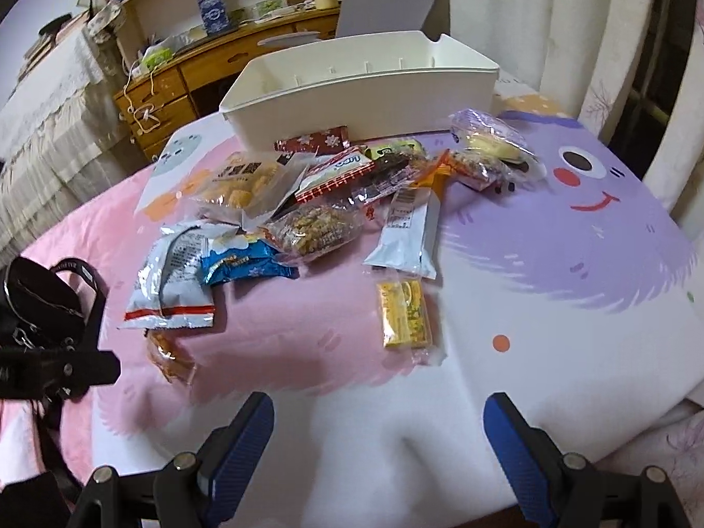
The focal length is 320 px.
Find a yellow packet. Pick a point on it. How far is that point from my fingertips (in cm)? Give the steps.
Where the fingertips would meet: pixel (381, 396), depth ≈ 12.9 cm
Yellow packet: pixel (404, 319), depth ≈ 19.1 cm
Forward = object depth − fingertip depth = 19.1 − 12.9 = 6.2 cm
Right of the fingertips ≈ 1.4 cm
Down from the fingertips ≈ -3.1 cm
Straight-line distance = √(forward² + right² + down²) = √(6.2² + 1.4² + (-3.1)²) = 7.1 cm
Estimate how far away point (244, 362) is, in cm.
20.9
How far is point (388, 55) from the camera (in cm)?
40.3
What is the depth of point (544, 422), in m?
0.171
